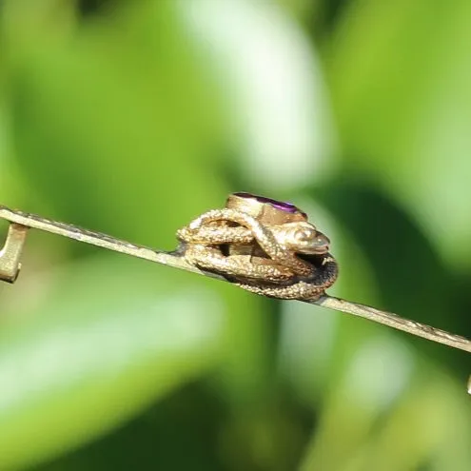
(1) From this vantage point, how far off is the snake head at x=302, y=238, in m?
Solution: Around 0.115 metres
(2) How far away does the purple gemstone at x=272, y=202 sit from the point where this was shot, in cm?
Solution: Around 11.6 centimetres
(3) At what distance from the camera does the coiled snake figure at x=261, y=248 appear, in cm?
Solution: Around 11.6 centimetres
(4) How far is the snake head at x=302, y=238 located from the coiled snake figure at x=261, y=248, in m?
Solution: Around 0.004 metres
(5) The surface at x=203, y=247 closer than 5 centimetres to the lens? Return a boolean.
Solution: False
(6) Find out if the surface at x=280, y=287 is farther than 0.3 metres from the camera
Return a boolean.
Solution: False
